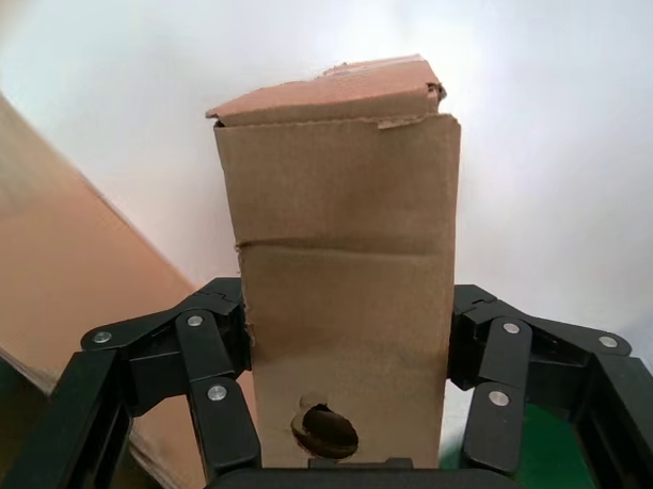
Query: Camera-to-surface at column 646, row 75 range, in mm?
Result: 404
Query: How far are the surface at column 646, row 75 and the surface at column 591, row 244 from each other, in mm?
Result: 154
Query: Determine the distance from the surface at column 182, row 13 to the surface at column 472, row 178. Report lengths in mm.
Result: 287
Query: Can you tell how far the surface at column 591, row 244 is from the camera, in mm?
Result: 455
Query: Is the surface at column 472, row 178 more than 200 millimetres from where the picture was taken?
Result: Yes
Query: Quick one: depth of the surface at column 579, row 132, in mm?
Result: 419
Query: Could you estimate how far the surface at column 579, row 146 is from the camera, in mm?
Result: 423
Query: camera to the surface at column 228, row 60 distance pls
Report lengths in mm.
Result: 389
